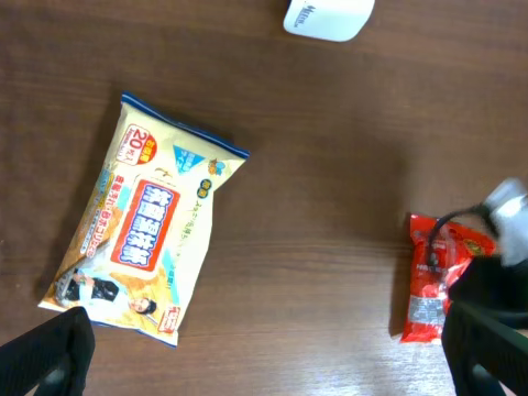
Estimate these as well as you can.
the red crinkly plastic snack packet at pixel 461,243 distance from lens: 442 mm
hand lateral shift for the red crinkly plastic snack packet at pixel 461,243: Right 239 mm
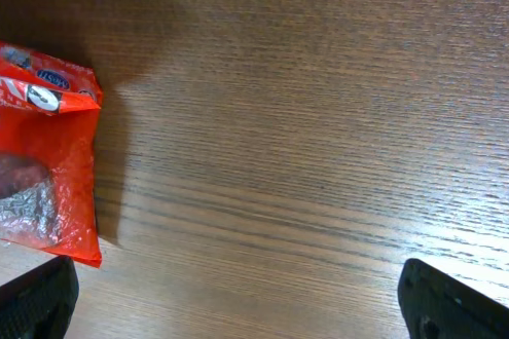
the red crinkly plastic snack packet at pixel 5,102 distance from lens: 155 mm
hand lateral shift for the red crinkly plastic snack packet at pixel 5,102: Left 109 mm
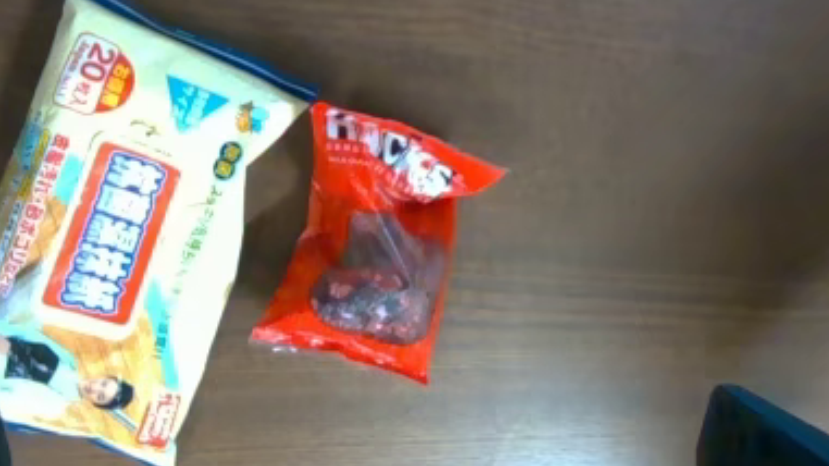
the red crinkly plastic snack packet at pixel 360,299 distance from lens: 361 mm
